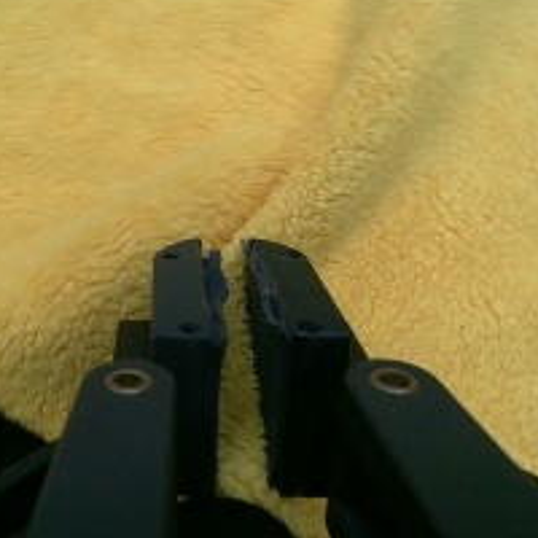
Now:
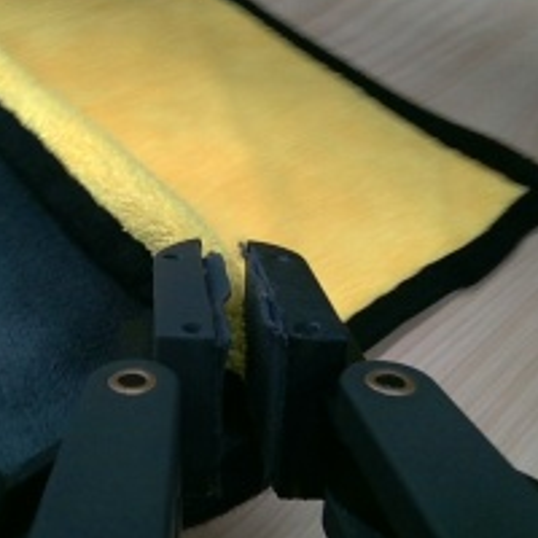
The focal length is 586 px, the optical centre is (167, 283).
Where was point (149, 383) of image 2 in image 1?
on the gripper
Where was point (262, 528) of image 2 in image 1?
out of view
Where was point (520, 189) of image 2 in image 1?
out of view
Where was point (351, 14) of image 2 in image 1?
out of view
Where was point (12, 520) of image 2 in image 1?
on the gripper
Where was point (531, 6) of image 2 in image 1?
out of view
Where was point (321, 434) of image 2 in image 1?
on the gripper
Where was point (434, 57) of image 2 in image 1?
out of view
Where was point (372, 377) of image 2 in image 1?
on the gripper
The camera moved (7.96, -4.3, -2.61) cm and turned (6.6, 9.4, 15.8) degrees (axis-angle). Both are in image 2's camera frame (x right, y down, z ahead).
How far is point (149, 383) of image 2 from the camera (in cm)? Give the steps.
In image 1: it moves with the camera, so can't triangulate
Estimated depth: about 7.5 cm
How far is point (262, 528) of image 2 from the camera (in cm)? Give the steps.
In image 1: out of view, so can't triangulate
Estimated depth: about 14.1 cm
